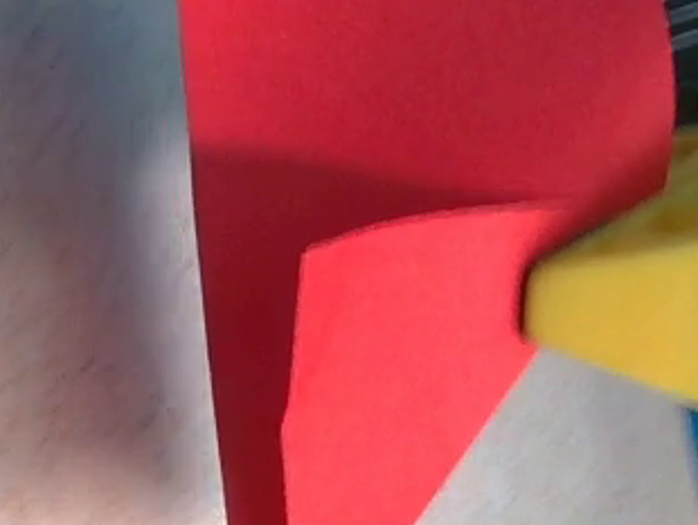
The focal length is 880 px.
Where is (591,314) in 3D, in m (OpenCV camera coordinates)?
(0.044, 0.010, 0.166)

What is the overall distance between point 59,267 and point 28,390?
0.037 metres

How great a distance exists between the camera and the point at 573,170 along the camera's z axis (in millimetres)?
170

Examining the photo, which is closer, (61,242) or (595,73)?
(595,73)

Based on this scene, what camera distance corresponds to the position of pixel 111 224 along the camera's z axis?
25.6 centimetres

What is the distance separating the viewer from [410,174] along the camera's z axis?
0.520ft

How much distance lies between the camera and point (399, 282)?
149 millimetres

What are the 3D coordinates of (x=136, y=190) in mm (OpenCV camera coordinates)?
(-66, -22, 267)

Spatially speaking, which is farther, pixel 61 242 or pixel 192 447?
pixel 192 447

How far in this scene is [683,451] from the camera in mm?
639

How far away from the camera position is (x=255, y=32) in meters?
0.148

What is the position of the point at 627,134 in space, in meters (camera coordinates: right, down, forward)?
(0.051, -0.023, 0.173)

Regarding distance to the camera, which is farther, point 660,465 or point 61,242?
point 660,465

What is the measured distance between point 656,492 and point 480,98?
488 millimetres

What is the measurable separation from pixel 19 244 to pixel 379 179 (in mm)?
118

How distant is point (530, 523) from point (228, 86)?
345mm

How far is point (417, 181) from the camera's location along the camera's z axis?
159mm

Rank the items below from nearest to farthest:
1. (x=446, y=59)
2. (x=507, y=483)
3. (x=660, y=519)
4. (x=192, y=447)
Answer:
1. (x=446, y=59)
2. (x=192, y=447)
3. (x=507, y=483)
4. (x=660, y=519)

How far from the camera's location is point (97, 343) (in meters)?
0.244

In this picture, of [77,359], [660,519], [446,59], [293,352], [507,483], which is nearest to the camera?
[293,352]

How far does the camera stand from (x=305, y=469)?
14.3 centimetres

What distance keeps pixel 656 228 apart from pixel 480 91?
0.134 ft
